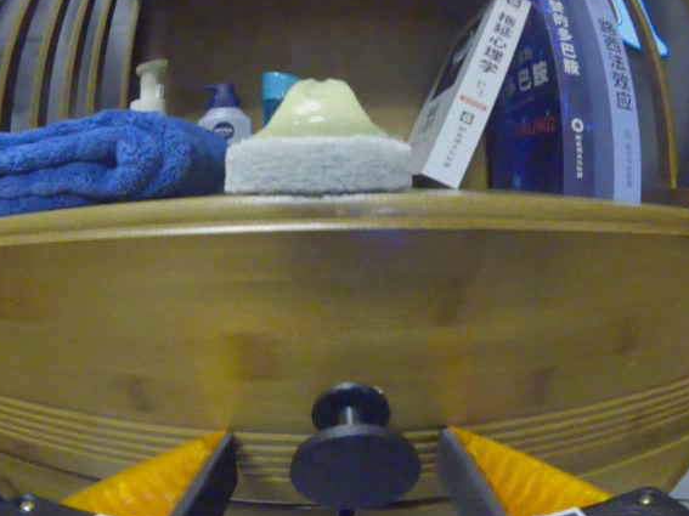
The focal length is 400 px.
Looking through the camera, the spot at (271,311) is about 123 mm away.
The z-distance from the camera to the spot at (399,241) is 120 mm.
The 3D distance between the spot at (564,182) and the spot at (399,241) comes to 264 mm.
Of the spot at (101,279) and the spot at (564,182), the more distant from the viewpoint is the spot at (564,182).
